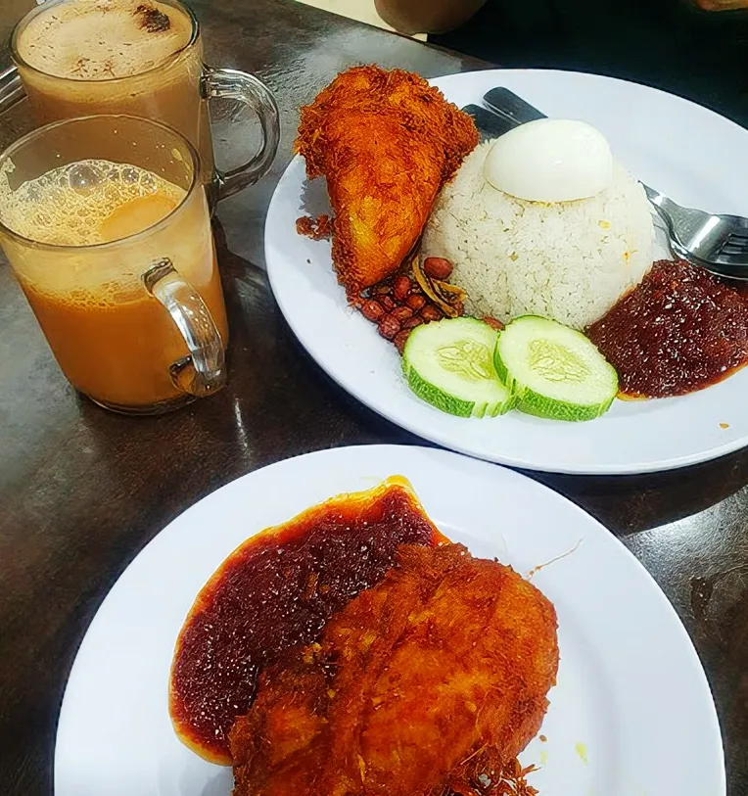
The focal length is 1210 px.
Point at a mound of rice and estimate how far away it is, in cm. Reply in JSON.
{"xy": [541, 247], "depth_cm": 53.8}
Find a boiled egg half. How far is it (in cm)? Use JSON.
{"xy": [550, 162], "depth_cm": 52.1}
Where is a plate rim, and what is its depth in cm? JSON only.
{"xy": [503, 473], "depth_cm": 45.2}
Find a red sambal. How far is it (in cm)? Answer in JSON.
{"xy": [281, 602], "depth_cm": 43.5}
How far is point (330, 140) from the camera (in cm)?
53.1
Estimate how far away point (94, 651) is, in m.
0.407
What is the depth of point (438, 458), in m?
0.456
